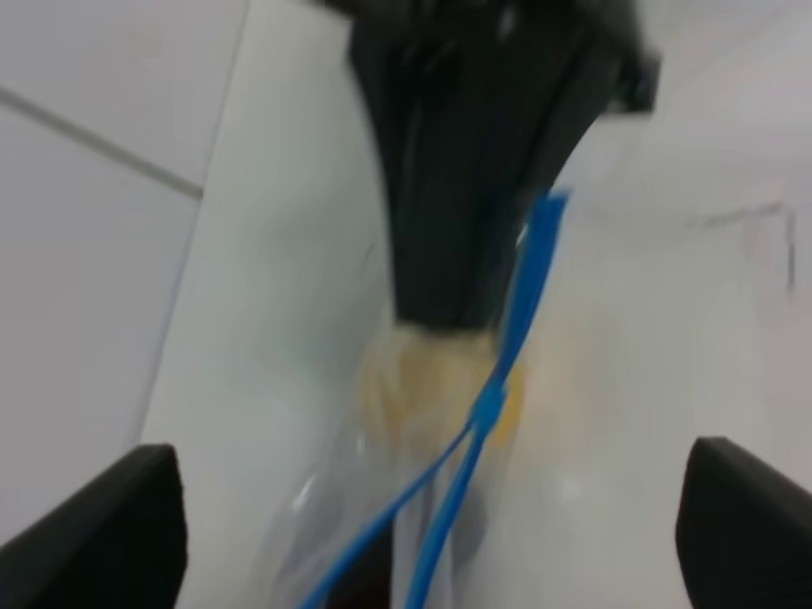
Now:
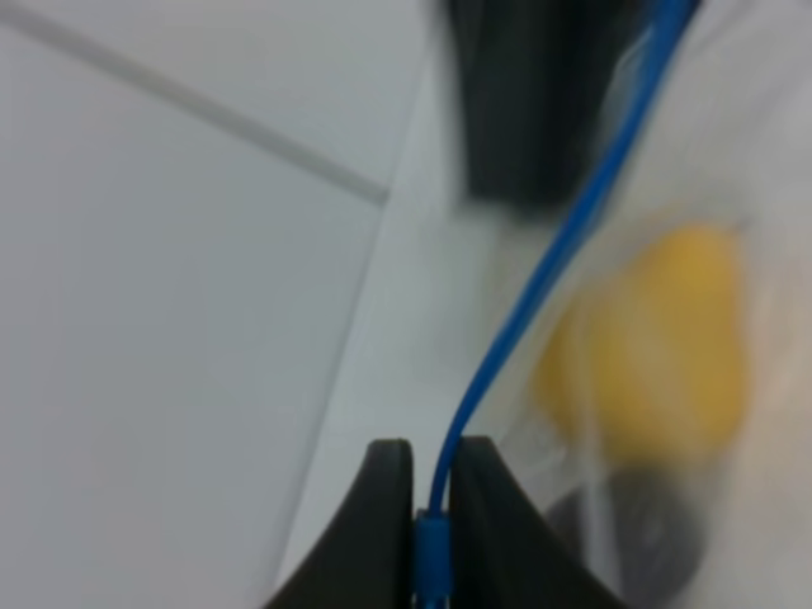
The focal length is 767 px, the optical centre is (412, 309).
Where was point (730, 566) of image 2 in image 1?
[517, 548]
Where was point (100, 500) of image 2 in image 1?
out of view
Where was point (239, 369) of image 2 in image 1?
[46, 381]
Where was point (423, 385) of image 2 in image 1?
[245, 392]
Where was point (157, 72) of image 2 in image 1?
out of view
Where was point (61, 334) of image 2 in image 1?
out of view
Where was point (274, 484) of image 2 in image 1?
hidden
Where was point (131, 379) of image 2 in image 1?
out of view
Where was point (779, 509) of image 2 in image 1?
[552, 503]
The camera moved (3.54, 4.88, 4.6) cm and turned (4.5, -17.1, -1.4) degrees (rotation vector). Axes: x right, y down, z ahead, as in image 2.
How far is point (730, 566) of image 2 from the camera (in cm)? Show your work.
Match in image 1: (517, 548)
Lens distortion: small
Without the rotation = (517, 548) rotated by (-4.5, 17.1, 1.4) degrees = (768, 648)
Disparity in y = 648 − 566 = 82 px
Pixels from centre = 648 − 309 = 339 px
Depth = (focal length × move down − pixels from centre × move ahead) / disparity = (767 × 4.88 − 339 × 4.6) / 82 = (3742.96 − 1559.4) / 82 = 2183.56 / 82 = 26.6 cm
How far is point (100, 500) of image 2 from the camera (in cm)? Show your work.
Match in image 1: out of view, so can't triangulate
Estimated depth ≈ 48.1 cm
